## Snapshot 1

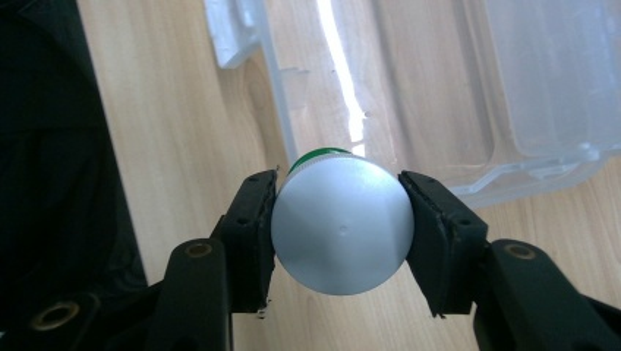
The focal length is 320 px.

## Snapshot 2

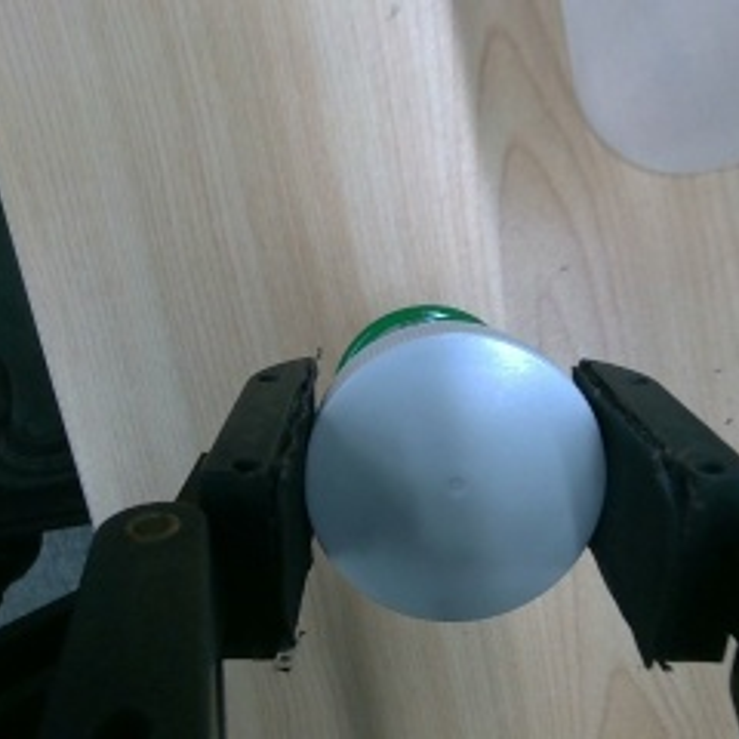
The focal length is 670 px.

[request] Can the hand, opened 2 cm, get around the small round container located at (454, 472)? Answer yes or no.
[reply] no
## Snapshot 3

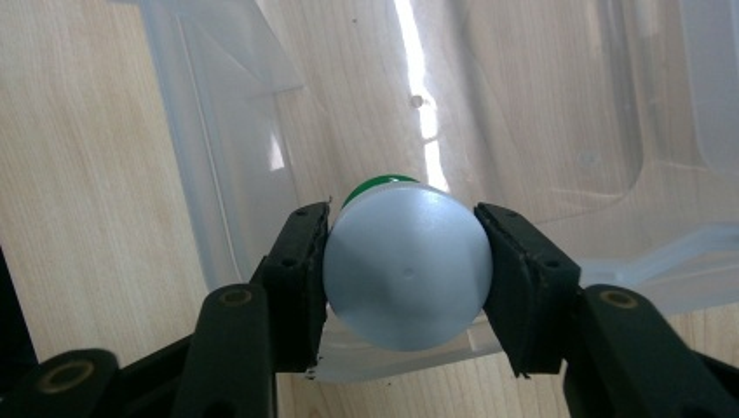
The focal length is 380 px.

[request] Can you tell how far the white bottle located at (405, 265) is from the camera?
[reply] roughly 8.6 cm
